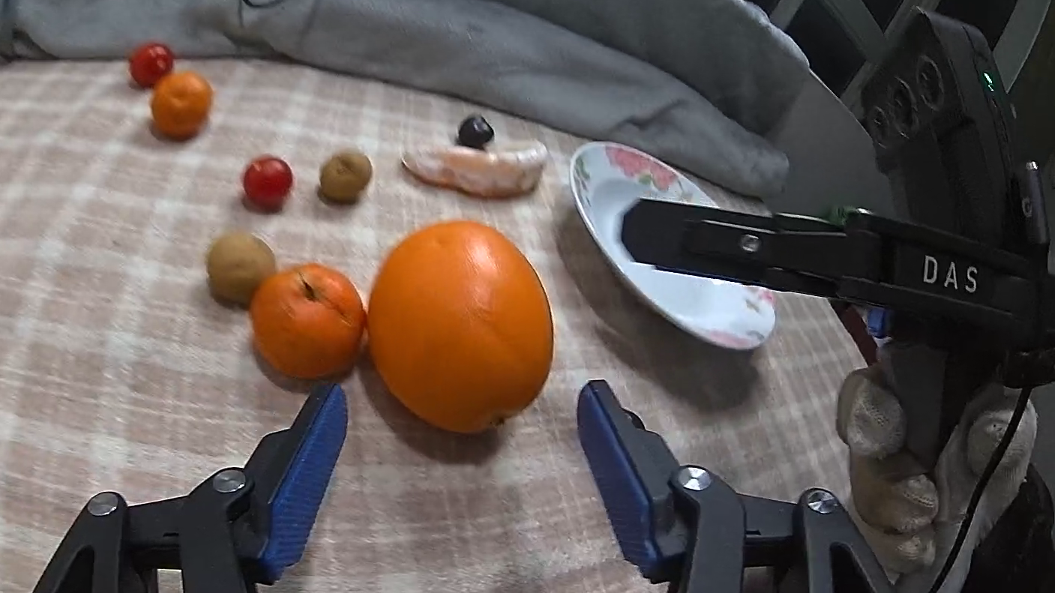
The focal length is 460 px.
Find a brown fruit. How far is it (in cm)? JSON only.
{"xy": [345, 175], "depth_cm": 21.6}
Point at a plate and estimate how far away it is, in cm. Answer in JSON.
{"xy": [607, 175], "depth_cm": 31.1}
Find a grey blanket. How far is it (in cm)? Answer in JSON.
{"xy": [628, 97], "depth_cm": 39.1}
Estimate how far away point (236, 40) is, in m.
0.271
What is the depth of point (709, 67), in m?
0.413
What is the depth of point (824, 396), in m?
0.285
